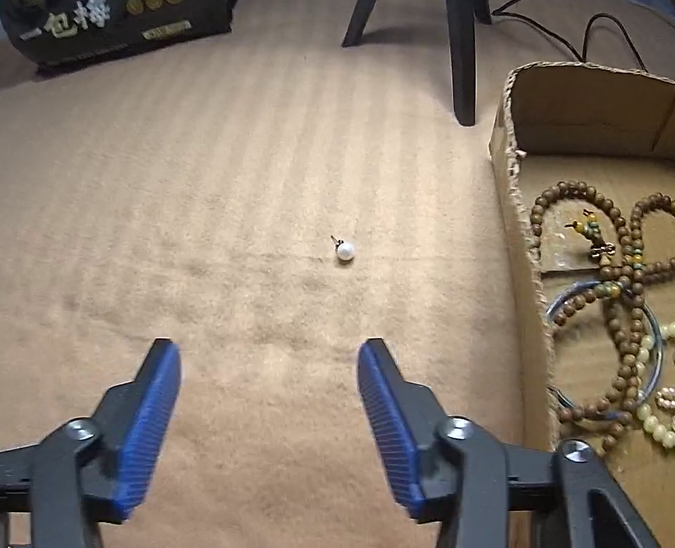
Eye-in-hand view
Input: Measure how far the single pearl earring at (346, 251) and the spot at (253, 422) are from each other. (Unit: inches) Answer in JSON.
Output: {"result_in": 4}
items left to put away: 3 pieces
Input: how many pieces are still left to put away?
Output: there are 3 pieces left to put away.
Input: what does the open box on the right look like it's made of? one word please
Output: cardboard
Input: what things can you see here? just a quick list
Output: pearl earring, box, beads, bangle, gripper, black bag, dark legs, cable
Input: Let me know the depth of the spot at (280, 190). (Unit: inches) Answer in JSON.
Output: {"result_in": 9}
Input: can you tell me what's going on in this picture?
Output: a gripper with two blue-padded fingers is facing a small piece of pearl jewelry on a brown surface, with an open box of beaded jewelry off to the right.
